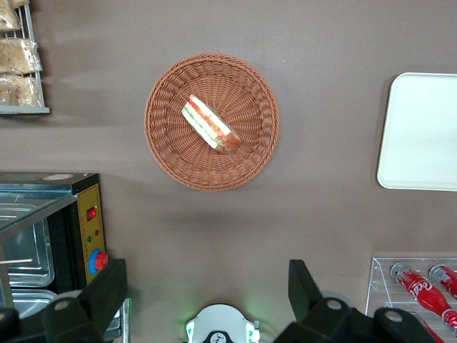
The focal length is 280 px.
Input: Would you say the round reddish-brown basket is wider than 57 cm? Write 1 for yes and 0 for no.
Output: 0
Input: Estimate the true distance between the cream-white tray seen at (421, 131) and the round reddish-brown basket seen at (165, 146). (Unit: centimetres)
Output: 59.3
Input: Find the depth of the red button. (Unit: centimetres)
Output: 64.0
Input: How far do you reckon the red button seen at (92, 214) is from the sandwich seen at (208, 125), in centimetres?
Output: 34.9
